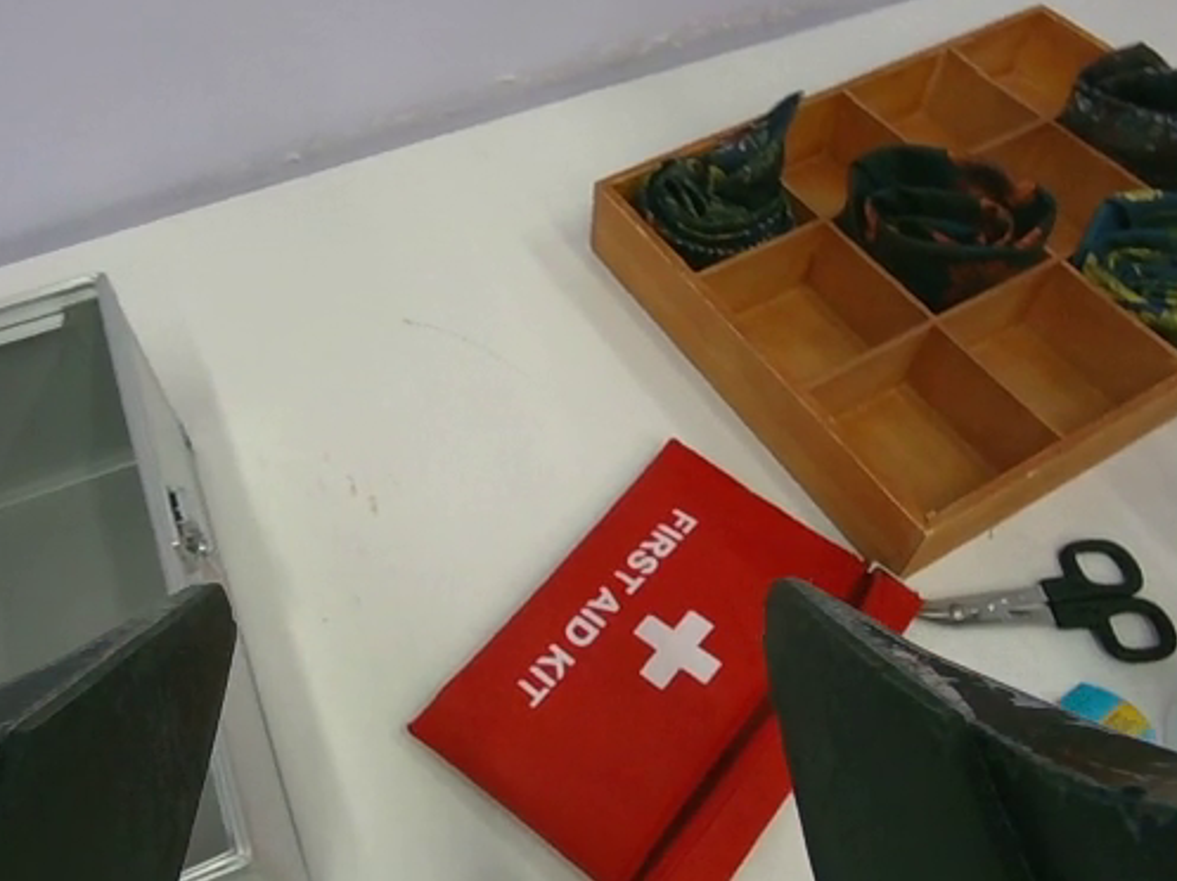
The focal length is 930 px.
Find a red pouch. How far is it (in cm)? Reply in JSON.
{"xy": [612, 718], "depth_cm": 36.8}
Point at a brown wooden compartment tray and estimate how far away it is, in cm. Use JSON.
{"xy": [922, 422], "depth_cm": 46.7}
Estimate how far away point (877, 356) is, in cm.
44.1
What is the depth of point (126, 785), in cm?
10.6
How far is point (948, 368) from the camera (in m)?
0.450
